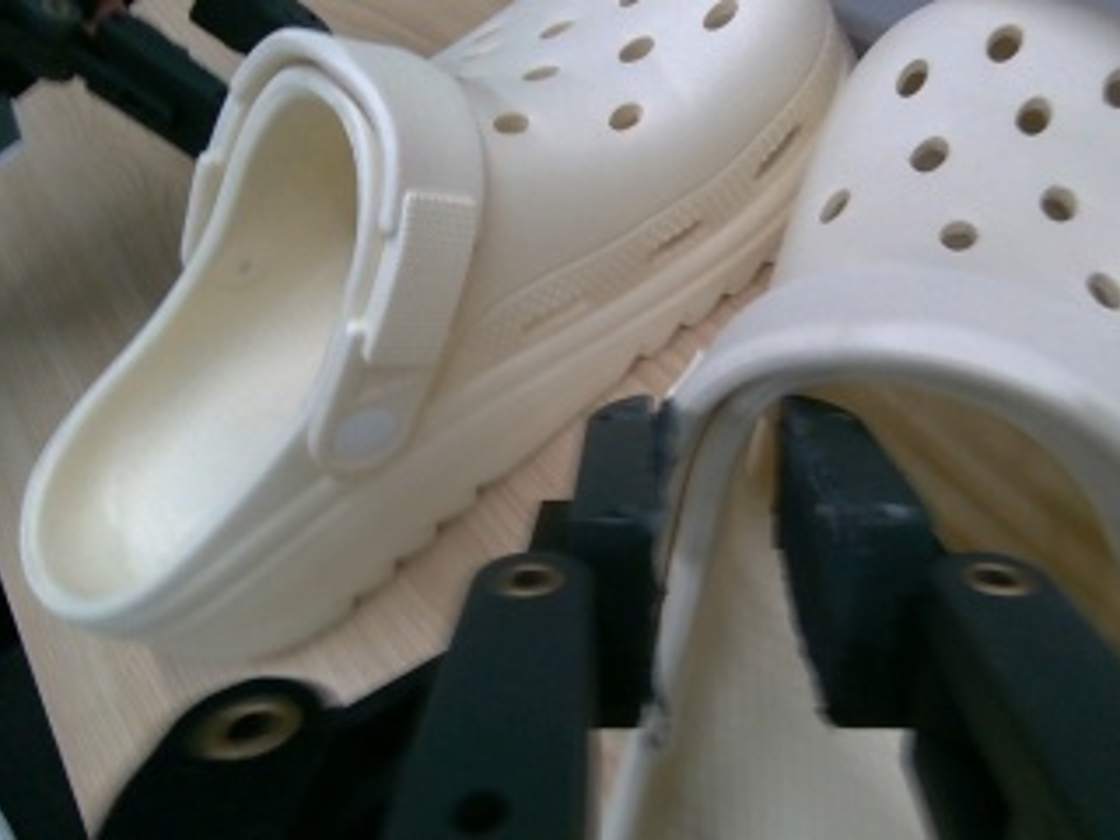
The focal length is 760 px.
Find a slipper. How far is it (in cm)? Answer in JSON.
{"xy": [474, 215], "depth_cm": 15.6}
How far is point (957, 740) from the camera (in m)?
0.07
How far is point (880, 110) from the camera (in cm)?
15.8
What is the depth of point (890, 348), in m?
0.08
